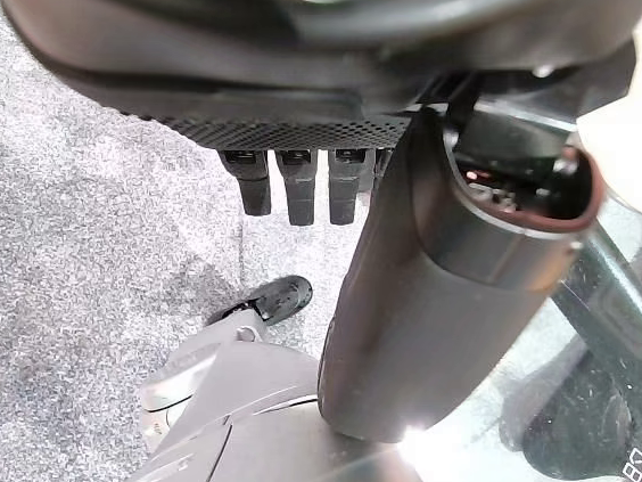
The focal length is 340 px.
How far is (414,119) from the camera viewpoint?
0.061m

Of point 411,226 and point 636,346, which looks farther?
point 636,346

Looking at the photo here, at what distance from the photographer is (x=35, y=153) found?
1.838 ft

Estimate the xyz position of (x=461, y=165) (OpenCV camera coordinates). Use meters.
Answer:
(0.023, -0.012, 0.056)

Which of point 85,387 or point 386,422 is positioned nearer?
point 386,422

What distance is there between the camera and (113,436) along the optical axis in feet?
1.681

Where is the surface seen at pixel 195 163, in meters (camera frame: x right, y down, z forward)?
(-0.220, -0.134, 0.605)

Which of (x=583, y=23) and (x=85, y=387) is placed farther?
(x=85, y=387)

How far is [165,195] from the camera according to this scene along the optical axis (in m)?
0.588

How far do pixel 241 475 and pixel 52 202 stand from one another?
61.2 centimetres

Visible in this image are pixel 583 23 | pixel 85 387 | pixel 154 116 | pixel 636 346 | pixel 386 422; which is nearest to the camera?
pixel 583 23

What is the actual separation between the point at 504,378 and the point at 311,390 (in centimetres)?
60.8

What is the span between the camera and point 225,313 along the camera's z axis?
0.560m

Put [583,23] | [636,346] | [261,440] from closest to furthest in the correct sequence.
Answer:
1. [583,23]
2. [261,440]
3. [636,346]

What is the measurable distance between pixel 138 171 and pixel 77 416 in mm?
389

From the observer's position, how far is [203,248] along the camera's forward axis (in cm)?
58.4

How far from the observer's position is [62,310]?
52.8 centimetres

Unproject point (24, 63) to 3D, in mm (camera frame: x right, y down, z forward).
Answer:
(-495, -296, 578)

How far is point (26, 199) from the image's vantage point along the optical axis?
0.547 meters

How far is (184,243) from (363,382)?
557 mm

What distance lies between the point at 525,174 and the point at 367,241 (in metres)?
0.029

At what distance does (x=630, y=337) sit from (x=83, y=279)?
27.65 inches

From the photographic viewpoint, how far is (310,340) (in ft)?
1.933
